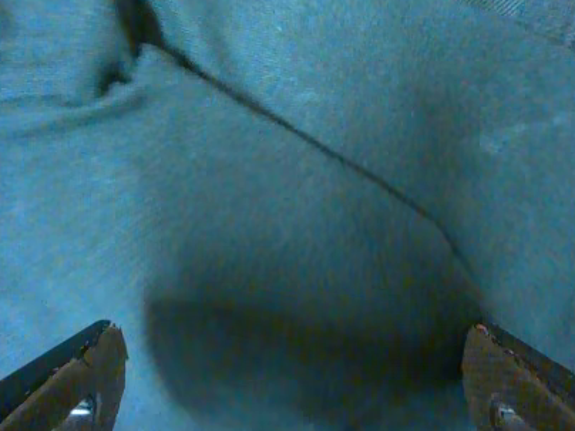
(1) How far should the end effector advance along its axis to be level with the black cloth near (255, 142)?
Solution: 0.034 metres.
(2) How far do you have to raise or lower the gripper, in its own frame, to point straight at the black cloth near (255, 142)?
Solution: Up: 0.032 metres.
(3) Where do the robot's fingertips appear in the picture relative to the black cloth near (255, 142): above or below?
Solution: Below.
